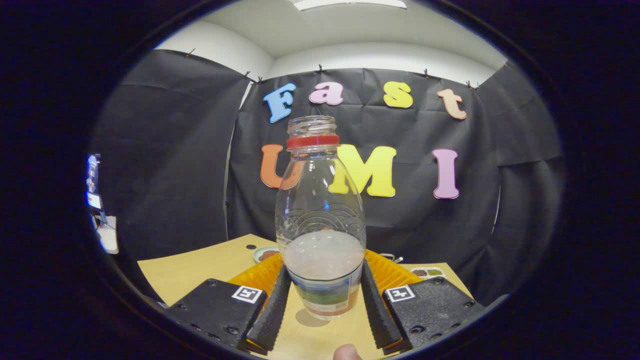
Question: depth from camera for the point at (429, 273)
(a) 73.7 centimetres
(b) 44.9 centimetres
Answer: (b)

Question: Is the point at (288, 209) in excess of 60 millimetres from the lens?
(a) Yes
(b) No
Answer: (a)

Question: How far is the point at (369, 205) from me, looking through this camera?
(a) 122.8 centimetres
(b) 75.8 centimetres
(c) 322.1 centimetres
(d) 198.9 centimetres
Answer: (b)

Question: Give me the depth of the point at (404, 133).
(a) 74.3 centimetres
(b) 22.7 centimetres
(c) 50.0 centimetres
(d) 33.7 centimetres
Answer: (a)

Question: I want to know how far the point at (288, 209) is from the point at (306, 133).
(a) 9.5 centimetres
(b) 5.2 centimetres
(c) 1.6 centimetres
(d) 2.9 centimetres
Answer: (b)

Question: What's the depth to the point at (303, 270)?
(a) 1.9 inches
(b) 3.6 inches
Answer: (b)

